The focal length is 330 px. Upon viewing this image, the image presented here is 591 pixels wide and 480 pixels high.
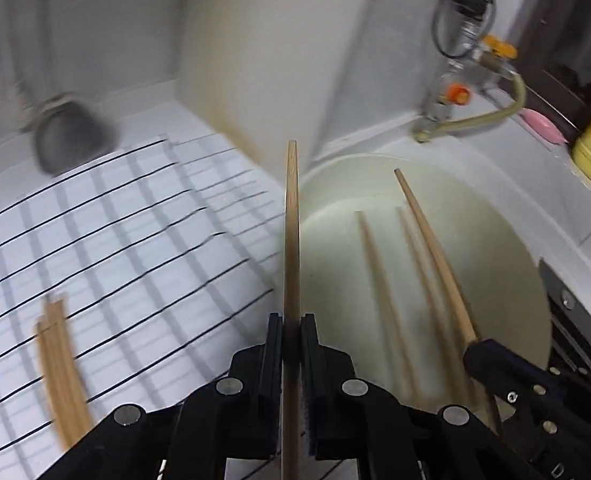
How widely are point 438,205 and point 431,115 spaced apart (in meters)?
0.208

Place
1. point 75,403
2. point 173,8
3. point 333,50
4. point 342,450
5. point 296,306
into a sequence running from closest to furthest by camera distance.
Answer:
point 342,450
point 296,306
point 75,403
point 333,50
point 173,8

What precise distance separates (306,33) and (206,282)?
0.839 feet

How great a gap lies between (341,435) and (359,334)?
21.3 centimetres

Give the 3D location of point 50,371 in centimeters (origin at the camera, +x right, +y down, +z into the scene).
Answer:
(-20.5, 11.0, 20.1)

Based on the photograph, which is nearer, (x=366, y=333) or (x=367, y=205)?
(x=366, y=333)

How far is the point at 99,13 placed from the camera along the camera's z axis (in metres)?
0.282

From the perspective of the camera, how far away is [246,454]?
6.4 centimetres

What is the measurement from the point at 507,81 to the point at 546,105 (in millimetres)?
94

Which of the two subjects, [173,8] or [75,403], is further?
[173,8]

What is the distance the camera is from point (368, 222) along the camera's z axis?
35.2cm

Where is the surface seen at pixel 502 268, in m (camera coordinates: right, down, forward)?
(0.249, 0.034, 0.336)

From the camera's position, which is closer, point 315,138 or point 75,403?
point 75,403

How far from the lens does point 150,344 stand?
0.808 ft

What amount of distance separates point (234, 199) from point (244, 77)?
147 millimetres

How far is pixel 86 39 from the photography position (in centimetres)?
29.8

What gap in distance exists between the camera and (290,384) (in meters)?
0.110

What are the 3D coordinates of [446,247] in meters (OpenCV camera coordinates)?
(0.180, 0.009, 0.362)

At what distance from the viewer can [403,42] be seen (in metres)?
0.347

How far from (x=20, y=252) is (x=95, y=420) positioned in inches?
7.57

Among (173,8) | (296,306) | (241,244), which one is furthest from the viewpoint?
(173,8)

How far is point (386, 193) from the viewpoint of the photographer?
375 mm

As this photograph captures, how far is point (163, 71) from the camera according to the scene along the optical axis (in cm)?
42.7
